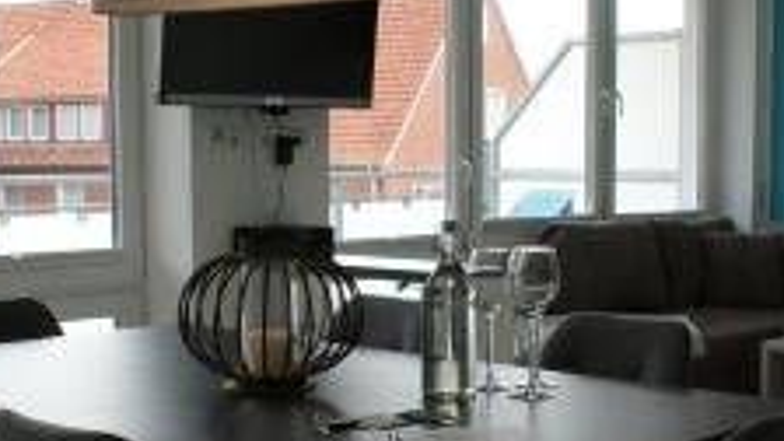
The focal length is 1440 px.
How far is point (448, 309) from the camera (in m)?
2.354
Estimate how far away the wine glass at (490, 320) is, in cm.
253.0
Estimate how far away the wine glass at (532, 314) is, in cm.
248.4
